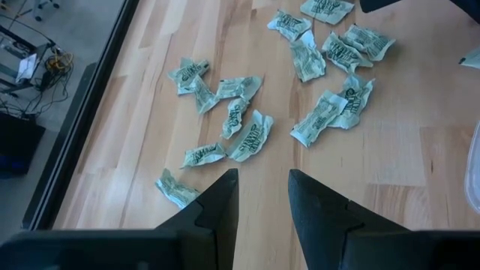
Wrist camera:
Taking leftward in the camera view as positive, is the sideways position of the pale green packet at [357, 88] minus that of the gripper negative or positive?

negative

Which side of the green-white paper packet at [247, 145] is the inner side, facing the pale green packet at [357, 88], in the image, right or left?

right

